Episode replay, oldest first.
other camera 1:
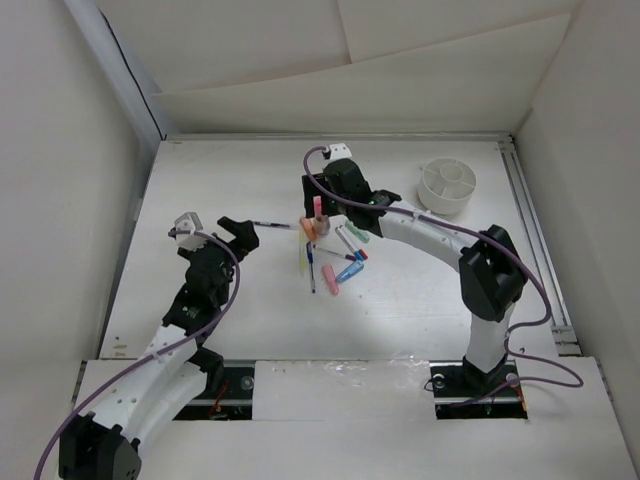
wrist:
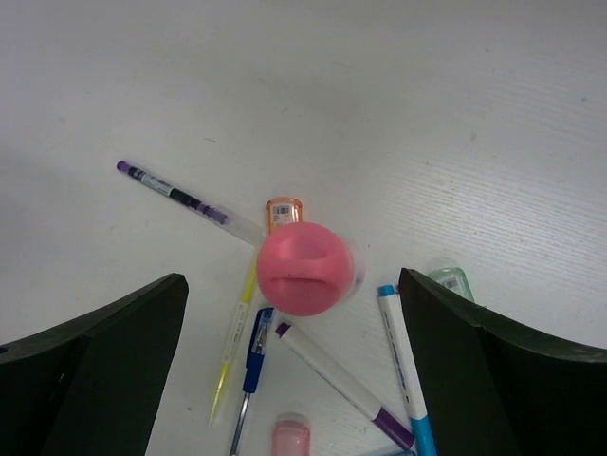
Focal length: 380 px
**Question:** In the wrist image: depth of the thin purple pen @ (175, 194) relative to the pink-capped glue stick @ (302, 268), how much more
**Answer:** Just about 14.8 centimetres.

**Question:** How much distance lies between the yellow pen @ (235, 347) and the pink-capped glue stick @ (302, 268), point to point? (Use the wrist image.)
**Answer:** About 16.0 centimetres.

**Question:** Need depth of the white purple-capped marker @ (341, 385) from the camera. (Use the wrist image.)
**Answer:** The white purple-capped marker @ (341, 385) sits about 26.7 centimetres away.

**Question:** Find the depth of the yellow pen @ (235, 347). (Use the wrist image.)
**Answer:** 28.6 centimetres or so.

